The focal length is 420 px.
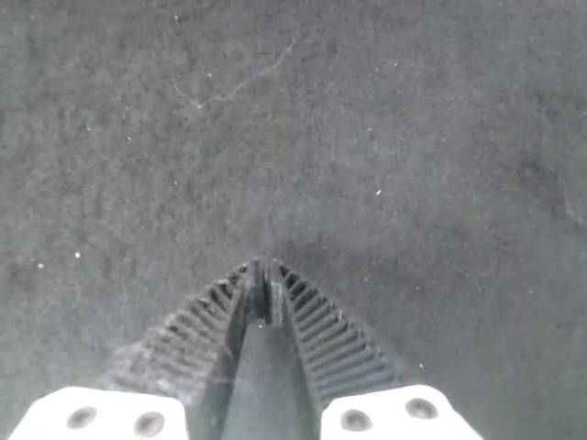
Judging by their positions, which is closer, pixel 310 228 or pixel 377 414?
pixel 377 414

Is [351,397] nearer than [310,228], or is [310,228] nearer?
[351,397]

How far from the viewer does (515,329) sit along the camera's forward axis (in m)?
0.139

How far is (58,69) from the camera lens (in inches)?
5.39

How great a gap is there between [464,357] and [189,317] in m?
0.092

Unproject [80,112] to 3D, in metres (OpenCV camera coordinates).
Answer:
(-0.068, -0.033, 0.136)

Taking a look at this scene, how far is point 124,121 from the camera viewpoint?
137mm

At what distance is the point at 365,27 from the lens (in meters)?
0.143

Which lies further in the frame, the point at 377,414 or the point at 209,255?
the point at 209,255

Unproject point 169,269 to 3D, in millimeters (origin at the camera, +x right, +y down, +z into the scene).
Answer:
(-38, 18, 134)

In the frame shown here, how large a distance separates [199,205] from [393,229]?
64 mm

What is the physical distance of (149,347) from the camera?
3.61 inches

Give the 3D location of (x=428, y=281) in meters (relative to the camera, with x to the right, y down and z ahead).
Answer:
(0.047, 0.023, 0.138)

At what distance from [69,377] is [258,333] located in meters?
0.061

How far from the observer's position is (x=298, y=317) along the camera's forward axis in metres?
0.105

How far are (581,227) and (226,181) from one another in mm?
121

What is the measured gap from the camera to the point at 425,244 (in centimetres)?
13.9

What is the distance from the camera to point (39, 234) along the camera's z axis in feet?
0.437

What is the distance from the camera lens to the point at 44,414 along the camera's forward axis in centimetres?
7.2

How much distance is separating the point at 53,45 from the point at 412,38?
12.0cm

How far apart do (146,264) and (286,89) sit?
0.242ft
